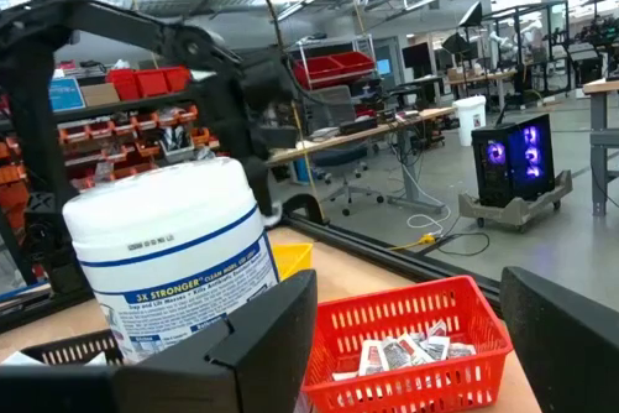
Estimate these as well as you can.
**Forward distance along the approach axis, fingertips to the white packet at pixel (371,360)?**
17.2 centimetres

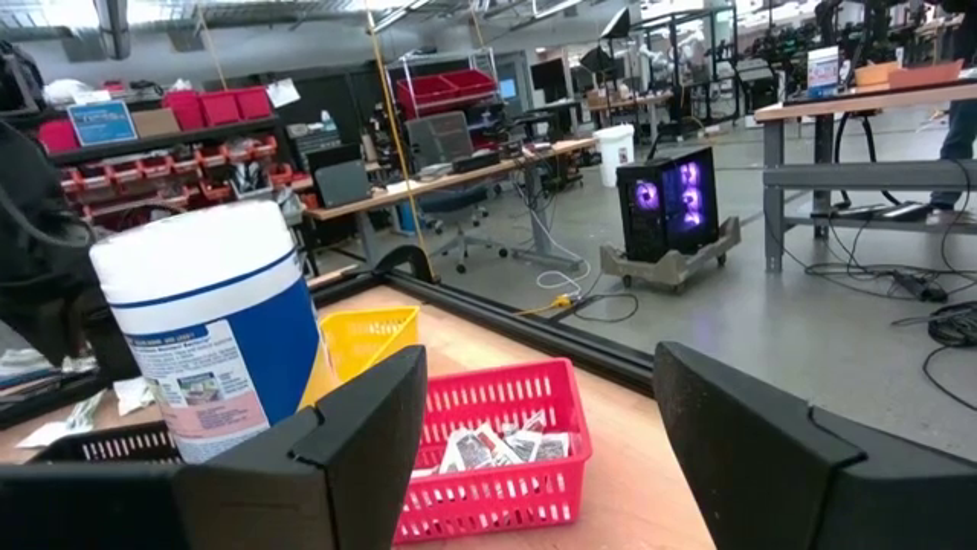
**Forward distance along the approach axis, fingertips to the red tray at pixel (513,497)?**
14.0 centimetres

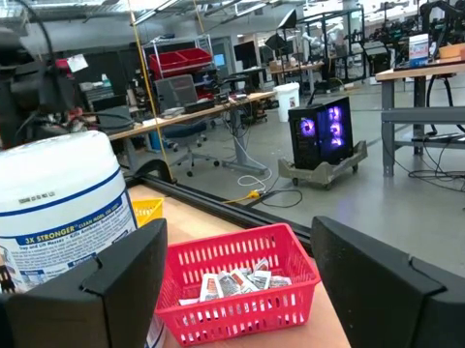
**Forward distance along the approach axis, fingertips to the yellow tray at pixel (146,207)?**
38.9 centimetres

